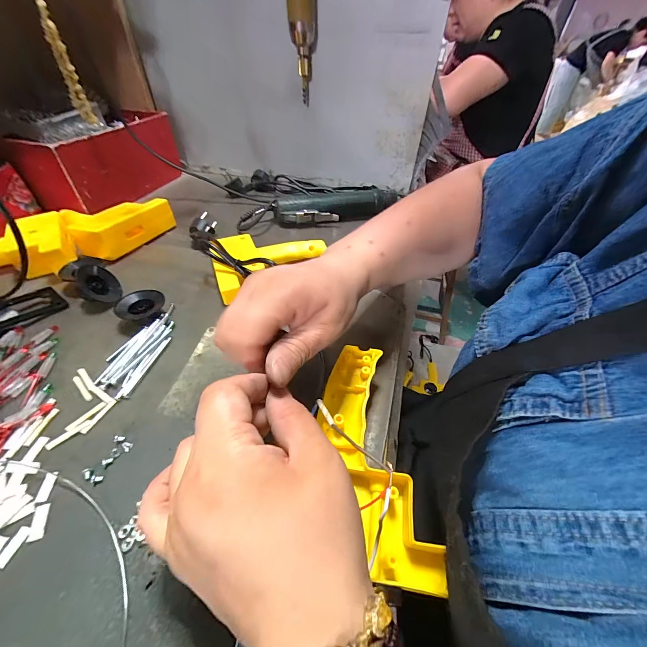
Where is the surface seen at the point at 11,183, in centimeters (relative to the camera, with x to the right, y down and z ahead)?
(-48.0, -21.5, 45.8)

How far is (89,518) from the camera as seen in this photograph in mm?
195

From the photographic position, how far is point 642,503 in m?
0.122

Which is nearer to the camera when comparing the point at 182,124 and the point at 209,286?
the point at 209,286

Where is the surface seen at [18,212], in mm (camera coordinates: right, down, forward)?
(-480, -175, 468)

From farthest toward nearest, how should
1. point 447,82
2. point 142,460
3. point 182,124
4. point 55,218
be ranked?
point 447,82 > point 182,124 > point 55,218 > point 142,460

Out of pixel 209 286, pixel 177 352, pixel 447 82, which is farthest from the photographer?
pixel 447 82

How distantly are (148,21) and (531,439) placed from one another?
81.5 centimetres

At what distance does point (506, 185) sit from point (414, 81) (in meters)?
0.511

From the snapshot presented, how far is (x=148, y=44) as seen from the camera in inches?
22.03

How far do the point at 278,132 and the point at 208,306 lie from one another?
0.531 meters

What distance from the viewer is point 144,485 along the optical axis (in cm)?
21.0

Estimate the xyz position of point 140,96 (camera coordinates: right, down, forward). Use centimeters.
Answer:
(-36.5, -45.4, 59.4)

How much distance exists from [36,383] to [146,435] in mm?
122

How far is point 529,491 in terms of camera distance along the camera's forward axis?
143mm

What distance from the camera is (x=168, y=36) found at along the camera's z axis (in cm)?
53.9

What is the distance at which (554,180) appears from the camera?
220 mm

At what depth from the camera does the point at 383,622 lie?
105 millimetres

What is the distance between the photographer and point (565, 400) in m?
0.152

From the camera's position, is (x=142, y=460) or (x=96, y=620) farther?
(x=142, y=460)

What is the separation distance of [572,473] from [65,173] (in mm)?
662

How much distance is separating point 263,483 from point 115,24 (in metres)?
0.750

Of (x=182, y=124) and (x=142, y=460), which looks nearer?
(x=142, y=460)
